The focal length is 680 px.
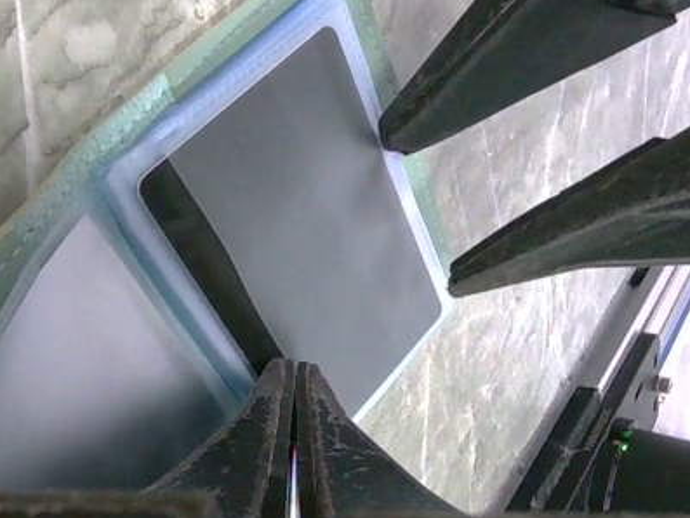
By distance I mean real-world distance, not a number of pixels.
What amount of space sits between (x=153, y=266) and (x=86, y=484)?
0.039 meters

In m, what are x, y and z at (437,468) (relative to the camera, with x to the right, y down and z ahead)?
(0.031, 0.071, 0.229)

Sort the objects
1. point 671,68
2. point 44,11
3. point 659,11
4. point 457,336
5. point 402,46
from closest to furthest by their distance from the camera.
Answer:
point 44,11, point 659,11, point 402,46, point 457,336, point 671,68

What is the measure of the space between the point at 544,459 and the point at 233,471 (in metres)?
0.274

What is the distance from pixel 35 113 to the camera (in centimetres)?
10.6

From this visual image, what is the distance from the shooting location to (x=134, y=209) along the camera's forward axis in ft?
0.382

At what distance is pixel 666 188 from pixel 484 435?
6.64 inches

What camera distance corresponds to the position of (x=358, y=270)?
0.537 ft

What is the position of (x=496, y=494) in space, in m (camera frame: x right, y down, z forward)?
(0.061, 0.096, 0.275)

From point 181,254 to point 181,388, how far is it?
2.5cm

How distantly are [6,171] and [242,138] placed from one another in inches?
1.76

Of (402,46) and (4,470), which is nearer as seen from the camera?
(4,470)

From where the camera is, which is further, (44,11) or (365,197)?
(365,197)

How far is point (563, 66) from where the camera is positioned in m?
0.153

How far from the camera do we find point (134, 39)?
120mm

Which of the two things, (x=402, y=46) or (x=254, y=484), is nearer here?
(x=254, y=484)

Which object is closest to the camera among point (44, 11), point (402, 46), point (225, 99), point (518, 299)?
point (44, 11)

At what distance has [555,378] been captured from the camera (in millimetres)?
315

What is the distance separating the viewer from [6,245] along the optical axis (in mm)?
102

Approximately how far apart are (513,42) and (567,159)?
0.562 feet

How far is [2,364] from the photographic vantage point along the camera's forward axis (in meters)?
0.098

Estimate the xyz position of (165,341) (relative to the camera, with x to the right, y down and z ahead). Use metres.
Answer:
(-0.033, 0.015, 0.124)

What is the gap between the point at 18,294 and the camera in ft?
0.331
